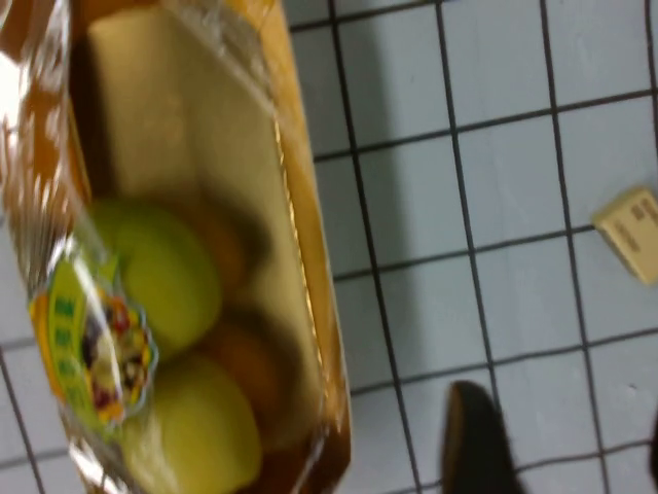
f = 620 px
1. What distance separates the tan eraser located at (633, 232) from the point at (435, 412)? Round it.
5 inches.
